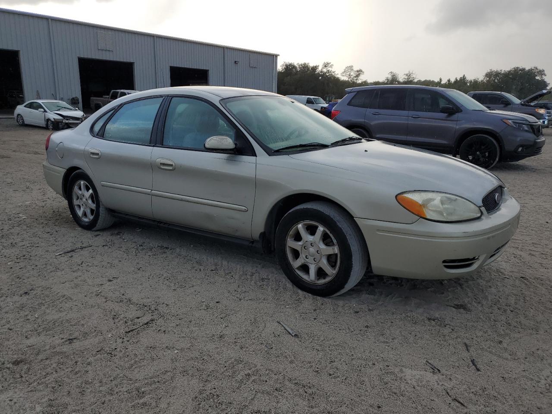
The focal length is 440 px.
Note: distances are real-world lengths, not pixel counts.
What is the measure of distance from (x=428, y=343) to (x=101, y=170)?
3.56 metres

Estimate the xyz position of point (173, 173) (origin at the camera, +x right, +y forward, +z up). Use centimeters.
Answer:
(-94, 400, 31)

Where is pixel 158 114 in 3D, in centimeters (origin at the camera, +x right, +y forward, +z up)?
(-113, 424, 90)

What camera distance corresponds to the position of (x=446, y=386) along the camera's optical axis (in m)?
2.36

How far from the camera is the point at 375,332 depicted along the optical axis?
2904 mm

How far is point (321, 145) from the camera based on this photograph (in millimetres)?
3850

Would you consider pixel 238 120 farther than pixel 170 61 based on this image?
No

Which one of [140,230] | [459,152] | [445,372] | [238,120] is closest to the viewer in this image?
[445,372]

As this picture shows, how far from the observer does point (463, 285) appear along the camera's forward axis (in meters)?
3.60

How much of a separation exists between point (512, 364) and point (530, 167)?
359 inches

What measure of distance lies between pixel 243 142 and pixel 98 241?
2130 millimetres

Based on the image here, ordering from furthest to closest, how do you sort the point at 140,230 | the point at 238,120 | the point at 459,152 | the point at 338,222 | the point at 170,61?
the point at 170,61
the point at 459,152
the point at 140,230
the point at 238,120
the point at 338,222

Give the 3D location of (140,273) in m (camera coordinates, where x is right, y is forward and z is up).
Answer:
(-1.19, 3.85, -0.58)

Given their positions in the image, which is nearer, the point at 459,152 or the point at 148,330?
the point at 148,330

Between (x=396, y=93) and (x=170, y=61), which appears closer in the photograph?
(x=396, y=93)

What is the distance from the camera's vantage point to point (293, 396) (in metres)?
2.28

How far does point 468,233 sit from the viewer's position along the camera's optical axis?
291 centimetres

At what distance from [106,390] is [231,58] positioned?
35.8 meters

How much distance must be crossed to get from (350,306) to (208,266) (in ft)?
4.61

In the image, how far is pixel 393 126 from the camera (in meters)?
9.73

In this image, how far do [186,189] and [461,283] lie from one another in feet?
8.20

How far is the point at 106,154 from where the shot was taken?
4508mm

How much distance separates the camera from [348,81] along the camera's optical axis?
73.6m
